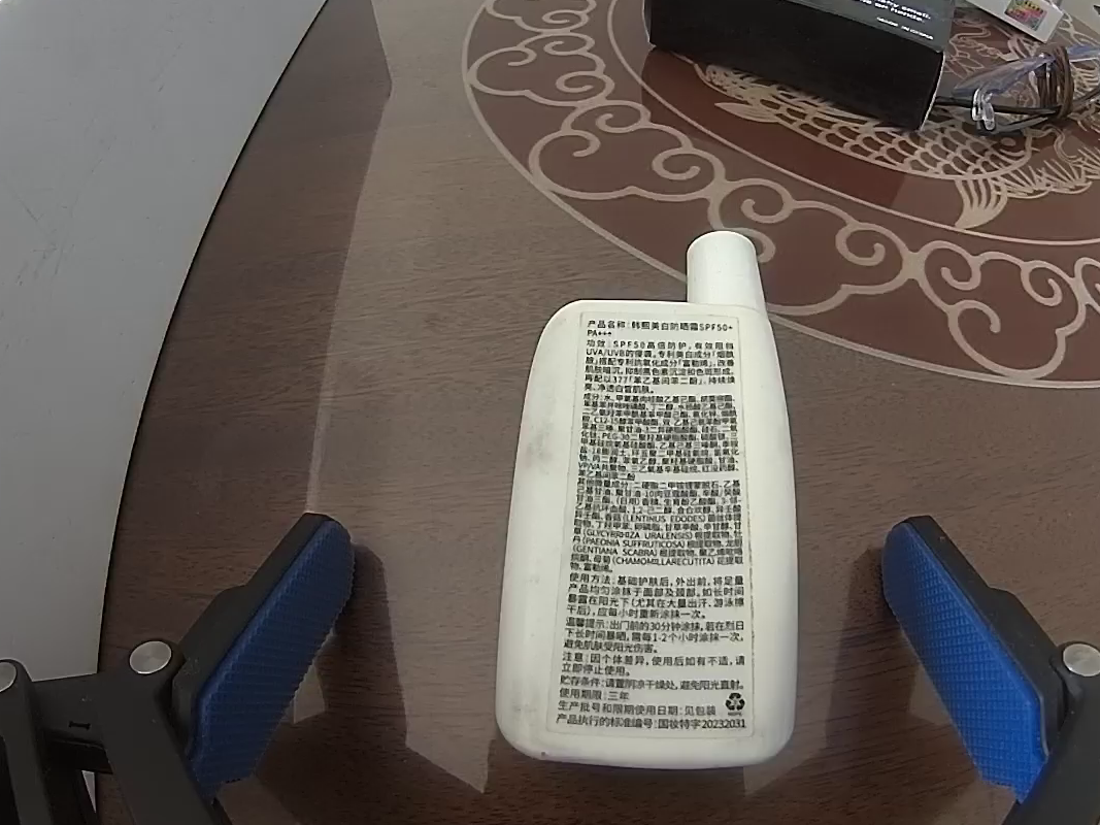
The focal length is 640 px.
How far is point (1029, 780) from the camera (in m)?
0.049
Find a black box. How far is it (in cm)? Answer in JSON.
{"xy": [831, 28], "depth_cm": 17.5}
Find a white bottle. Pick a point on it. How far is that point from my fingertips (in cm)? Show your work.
Where the fingertips would meet: at (610, 507), depth ~ 13.1 cm
White bottle: at (654, 568), depth ~ 9.8 cm
Ahead = object depth - fingertip depth = 9.8 - 13.1 = -3.3 cm
Right of the fingertips ~ 0.7 cm
Down from the fingertips ~ 0.2 cm
Distance = sqrt(ahead**2 + right**2 + down**2) = sqrt((-3.3)**2 + 0.7**2 + 0.2**2) = 3.4 cm
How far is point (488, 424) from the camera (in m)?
0.132
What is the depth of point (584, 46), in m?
0.218
